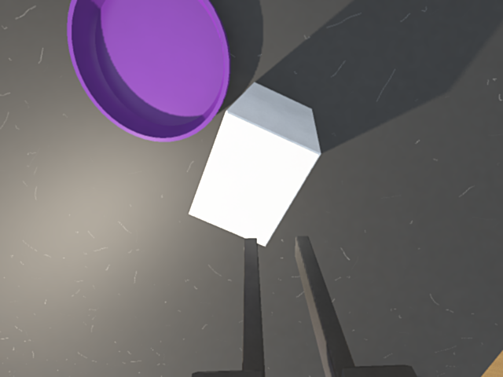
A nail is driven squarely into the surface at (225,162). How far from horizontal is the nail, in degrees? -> 90°
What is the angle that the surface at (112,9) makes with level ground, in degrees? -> 0°
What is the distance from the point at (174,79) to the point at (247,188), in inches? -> 5 inches
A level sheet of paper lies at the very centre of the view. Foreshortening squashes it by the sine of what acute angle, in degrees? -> 60°
